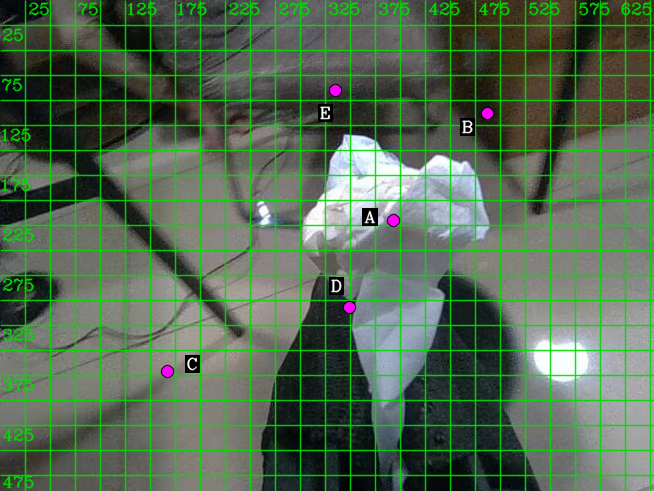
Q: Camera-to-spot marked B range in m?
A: I'd estimate 0.967 metres.
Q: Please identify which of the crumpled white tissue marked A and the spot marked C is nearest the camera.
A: the crumpled white tissue marked A
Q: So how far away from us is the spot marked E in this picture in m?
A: That's 0.654 metres.
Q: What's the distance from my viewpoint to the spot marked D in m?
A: It's about 0.070 metres away.
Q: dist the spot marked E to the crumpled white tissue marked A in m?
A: The distance is about 0.637 metres.
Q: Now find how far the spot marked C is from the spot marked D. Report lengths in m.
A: ~0.879 metres
